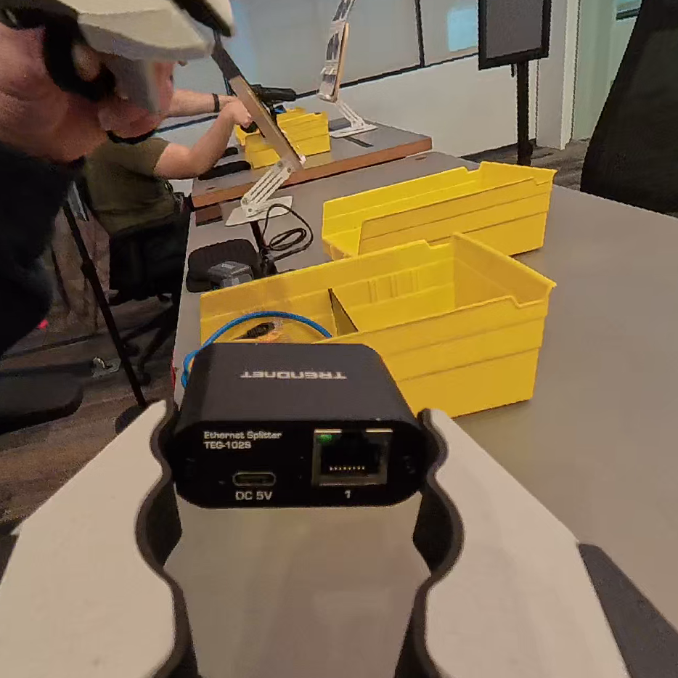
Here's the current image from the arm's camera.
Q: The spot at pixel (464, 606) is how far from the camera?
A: 2.9 inches.
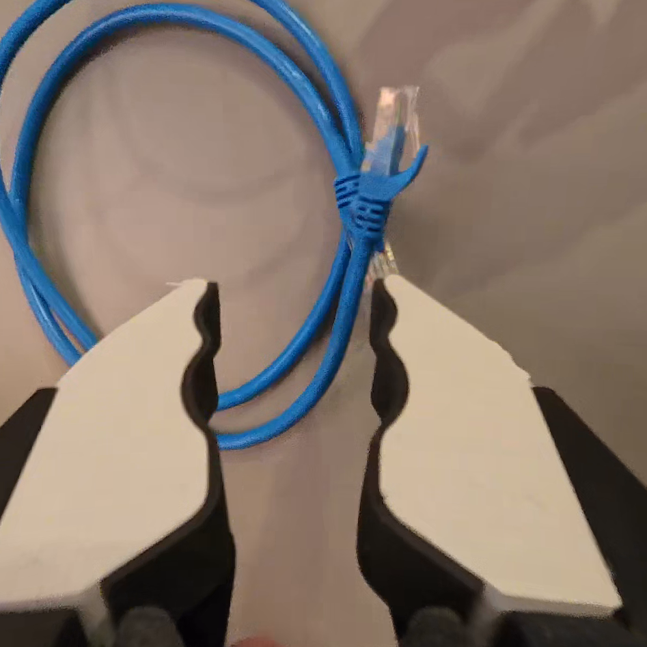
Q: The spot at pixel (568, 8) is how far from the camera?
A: 6.9 inches.
